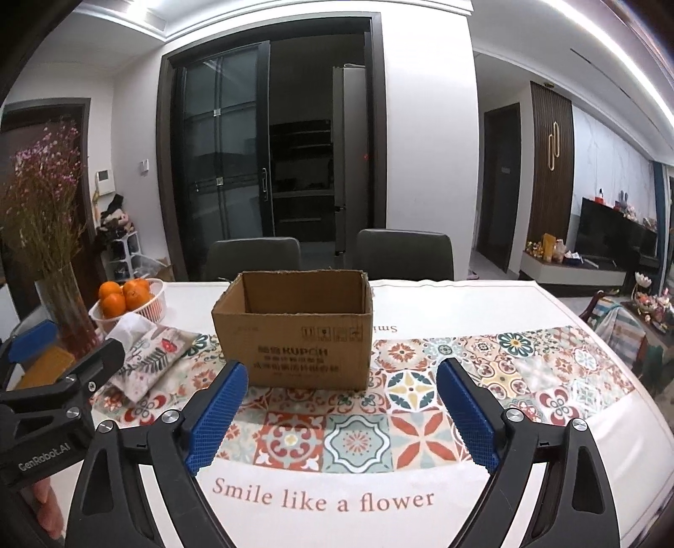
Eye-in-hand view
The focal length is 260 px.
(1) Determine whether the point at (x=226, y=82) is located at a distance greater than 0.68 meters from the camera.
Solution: yes
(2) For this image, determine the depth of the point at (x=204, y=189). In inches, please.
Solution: 60.3 inches
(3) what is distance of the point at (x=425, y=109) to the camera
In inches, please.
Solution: 46.6 inches
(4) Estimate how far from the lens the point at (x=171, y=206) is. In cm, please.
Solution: 150.9 centimeters
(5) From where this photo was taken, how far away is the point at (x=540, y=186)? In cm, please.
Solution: 193.8 centimeters
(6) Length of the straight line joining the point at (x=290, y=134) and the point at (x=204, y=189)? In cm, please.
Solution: 200.5 centimeters
